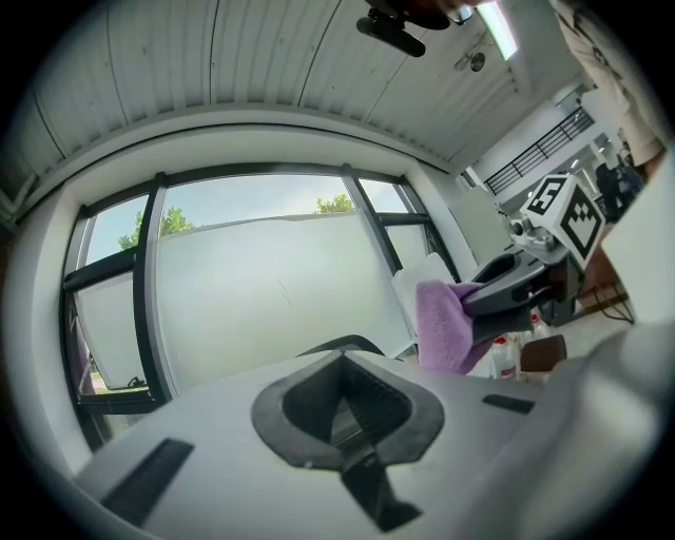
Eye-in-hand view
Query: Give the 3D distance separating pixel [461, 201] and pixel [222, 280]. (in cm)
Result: ~225.4 cm.
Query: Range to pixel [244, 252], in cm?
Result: ~92.6 cm.
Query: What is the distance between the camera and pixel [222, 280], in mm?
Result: ~821 mm.
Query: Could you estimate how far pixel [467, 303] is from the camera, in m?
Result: ~0.152 m.
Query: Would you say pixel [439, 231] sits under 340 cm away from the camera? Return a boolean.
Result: True
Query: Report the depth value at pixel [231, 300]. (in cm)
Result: ~80.8 cm.
